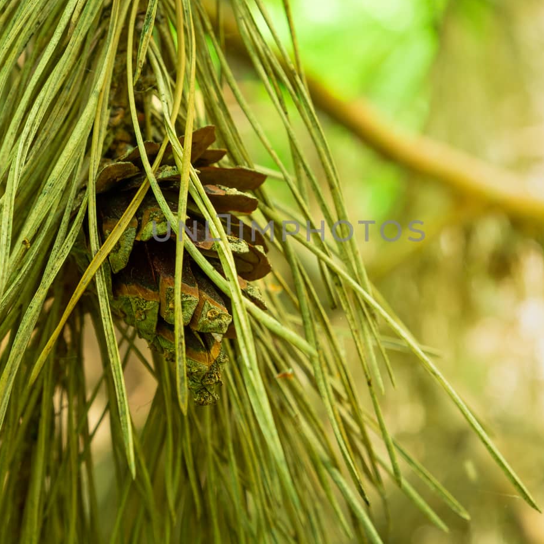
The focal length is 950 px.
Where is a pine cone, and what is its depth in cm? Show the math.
Pixel: (158, 250)
Edges: (157, 144), (199, 403)
Apparent size = sqrt((199 - 157)^2 + (403 - 144)^2) = 262 px
Physical size: about 6.2 cm
Depth = focal length * physical size / apparent size = 950 * 6.2 / 262 = 22.5 cm
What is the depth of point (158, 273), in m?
0.222
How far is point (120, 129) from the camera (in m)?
0.253
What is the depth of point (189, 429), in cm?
25.6
